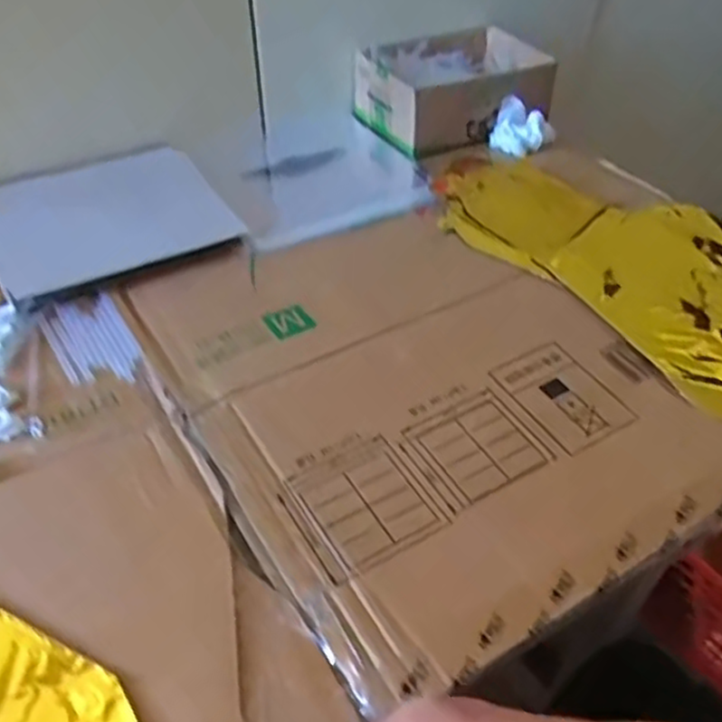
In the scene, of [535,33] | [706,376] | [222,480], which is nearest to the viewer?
[222,480]

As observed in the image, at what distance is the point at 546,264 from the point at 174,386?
1.059ft

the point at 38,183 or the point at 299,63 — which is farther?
the point at 299,63

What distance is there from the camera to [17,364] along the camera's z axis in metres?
0.53

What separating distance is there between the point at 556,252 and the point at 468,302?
0.10 m

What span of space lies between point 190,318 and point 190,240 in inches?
5.84

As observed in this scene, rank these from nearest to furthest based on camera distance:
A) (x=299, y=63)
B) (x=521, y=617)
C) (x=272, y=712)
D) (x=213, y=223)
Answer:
(x=272, y=712)
(x=521, y=617)
(x=213, y=223)
(x=299, y=63)

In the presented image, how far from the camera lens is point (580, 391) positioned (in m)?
0.52

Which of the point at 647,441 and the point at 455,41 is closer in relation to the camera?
the point at 647,441

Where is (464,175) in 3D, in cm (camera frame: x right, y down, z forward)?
(10.2, -18.2, 71.2)

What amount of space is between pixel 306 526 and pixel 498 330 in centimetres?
22.7

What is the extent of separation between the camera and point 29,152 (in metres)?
0.73

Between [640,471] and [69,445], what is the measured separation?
375 millimetres

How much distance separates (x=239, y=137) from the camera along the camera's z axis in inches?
31.27

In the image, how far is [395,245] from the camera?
656 mm

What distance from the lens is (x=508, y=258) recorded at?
0.62m

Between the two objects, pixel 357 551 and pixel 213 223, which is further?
pixel 213 223

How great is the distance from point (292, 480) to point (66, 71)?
0.49 m

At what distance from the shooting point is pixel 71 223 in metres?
0.71

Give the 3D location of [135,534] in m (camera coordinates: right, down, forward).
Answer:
(-0.132, 0.102, 0.420)

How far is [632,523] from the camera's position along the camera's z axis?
44.2 cm

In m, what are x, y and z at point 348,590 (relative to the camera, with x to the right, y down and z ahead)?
(-0.007, 0.131, 0.403)

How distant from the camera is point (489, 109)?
2.628 ft
